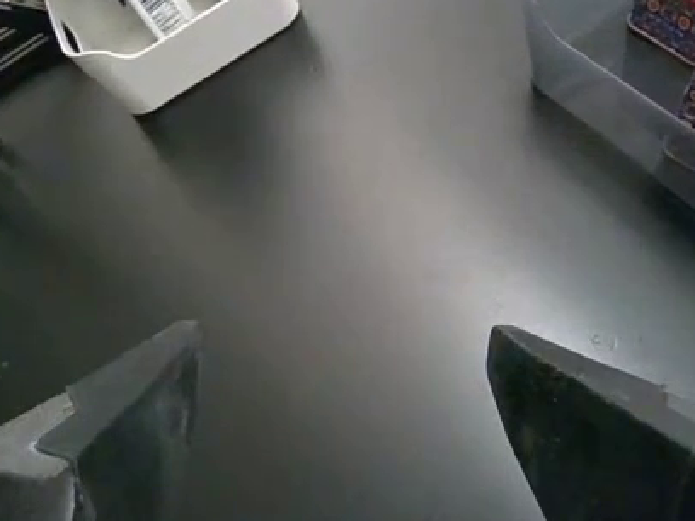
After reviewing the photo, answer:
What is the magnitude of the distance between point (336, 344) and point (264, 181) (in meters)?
0.142

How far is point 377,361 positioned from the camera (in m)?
0.320

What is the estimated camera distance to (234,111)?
0.449 metres

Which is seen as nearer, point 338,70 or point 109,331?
point 109,331

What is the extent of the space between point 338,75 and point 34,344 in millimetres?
309

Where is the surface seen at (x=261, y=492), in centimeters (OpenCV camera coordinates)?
(-4.8, 12.7, 30.1)

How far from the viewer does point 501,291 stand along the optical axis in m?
0.322

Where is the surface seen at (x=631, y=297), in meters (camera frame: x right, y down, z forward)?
(0.147, 0.019, 0.303)

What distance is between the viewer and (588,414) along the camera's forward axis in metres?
0.081

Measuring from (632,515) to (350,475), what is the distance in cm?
23.8

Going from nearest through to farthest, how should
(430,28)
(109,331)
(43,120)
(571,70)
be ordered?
(571,70), (109,331), (430,28), (43,120)

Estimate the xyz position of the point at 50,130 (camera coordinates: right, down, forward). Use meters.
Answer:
(-0.286, -0.125, 0.505)

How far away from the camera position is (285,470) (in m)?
0.304

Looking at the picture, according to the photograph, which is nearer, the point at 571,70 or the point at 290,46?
the point at 571,70

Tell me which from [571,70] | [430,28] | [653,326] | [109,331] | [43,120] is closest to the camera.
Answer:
[653,326]

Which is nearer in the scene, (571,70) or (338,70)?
(571,70)

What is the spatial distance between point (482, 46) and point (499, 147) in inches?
3.68

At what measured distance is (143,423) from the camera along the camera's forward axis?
0.262ft

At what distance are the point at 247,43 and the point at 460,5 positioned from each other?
17.5cm

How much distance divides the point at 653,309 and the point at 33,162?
0.500m

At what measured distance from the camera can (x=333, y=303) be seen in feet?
1.131

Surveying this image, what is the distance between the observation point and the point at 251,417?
32.2cm

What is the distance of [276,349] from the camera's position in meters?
0.339
